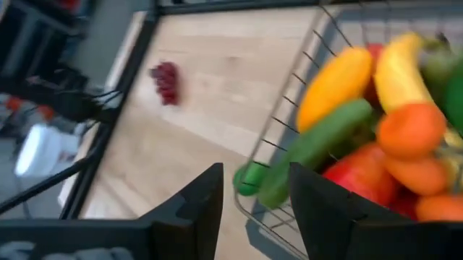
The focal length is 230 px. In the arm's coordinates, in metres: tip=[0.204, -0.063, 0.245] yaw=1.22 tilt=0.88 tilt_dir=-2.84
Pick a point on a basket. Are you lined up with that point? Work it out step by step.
Basket: pixel (359, 24)
Spot straight below the gripper: (355, 191)
Offset right in the image: about 0.039 m
Offset up in the image: about 0.254 m
Image right, in the arm's axes = (cos(yaw), sin(yaw)) = (cos(1.22), sin(1.22)) = (0.344, 0.939)
Image up, in the arm's axes = (-sin(yaw), cos(yaw)) = (-0.939, 0.344)
Move = offset right * image right + offset up * image up = 0.039 * (0.344, 0.939) + 0.254 * (-0.939, 0.344) = (-0.225, 0.124) m
Target = tip + move = (0.204, -0.063) + (-0.225, 0.124) = (-0.021, 0.061) m
Distance to move = sqrt((-0.225)^2 + 0.124^2) = 0.257 m
Lined up (within 0.02 m)? 0.257 >= 0.02, so no
